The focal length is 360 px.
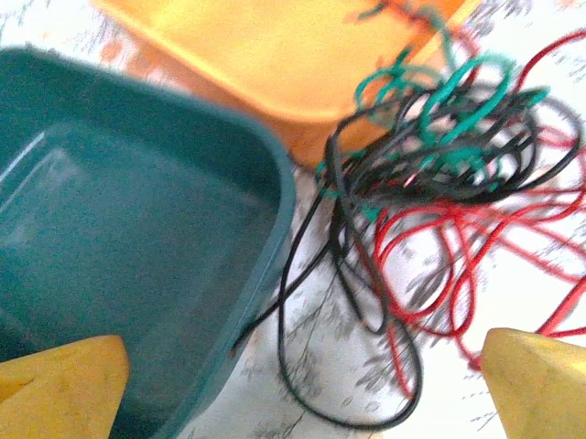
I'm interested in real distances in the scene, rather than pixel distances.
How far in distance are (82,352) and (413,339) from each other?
150mm

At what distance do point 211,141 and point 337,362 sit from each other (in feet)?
0.444

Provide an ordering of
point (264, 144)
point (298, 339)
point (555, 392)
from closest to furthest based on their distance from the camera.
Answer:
1. point (555, 392)
2. point (264, 144)
3. point (298, 339)

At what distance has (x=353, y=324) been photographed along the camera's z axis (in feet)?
0.614

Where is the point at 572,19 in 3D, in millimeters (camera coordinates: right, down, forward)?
(190, -138, 243)

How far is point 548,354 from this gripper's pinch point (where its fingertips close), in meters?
0.055

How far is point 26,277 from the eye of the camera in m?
0.224

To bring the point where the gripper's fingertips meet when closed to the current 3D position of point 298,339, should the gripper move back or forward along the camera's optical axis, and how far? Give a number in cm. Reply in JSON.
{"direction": "forward", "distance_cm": 9.4}

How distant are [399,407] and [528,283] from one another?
0.299 feet

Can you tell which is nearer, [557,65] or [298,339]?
[298,339]

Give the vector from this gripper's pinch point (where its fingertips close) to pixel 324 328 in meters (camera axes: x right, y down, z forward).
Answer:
(0.013, 0.023, 0.095)

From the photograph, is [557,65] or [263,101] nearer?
[263,101]

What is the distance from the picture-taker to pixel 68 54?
1.018ft

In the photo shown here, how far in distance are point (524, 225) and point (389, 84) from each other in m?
0.109

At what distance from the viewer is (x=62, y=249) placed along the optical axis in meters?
0.228

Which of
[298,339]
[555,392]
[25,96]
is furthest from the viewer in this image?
[25,96]

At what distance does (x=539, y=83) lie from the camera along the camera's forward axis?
0.228 metres

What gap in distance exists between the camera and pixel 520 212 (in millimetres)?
194

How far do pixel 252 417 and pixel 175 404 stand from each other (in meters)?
0.040

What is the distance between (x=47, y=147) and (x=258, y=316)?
0.681ft

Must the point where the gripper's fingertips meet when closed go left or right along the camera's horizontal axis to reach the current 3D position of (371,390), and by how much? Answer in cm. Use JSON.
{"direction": "right", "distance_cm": 3.5}

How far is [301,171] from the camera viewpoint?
228 millimetres

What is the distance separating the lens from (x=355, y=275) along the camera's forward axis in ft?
0.638

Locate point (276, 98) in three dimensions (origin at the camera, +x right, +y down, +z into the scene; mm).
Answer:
(-14, -86, 251)

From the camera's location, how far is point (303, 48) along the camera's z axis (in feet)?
0.871

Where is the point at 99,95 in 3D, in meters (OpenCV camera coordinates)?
(-0.121, -0.076, 0.217)

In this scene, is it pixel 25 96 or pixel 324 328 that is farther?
pixel 25 96
